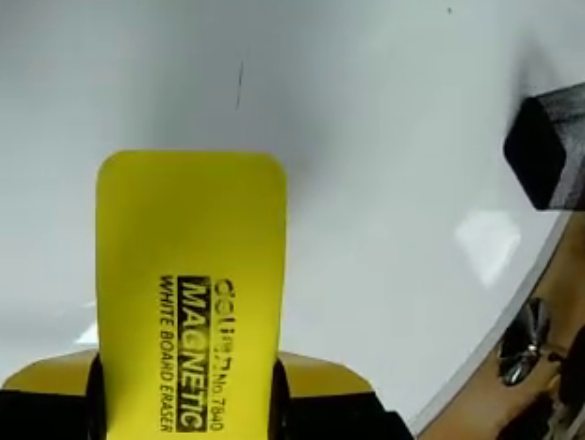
depth at the yellow eraser located at (191, 272) - 8.7 cm
pixel (12, 173)-to-pixel (485, 169) depth gap - 10.0 cm
depth to pixel (88, 373) - 7.7 cm
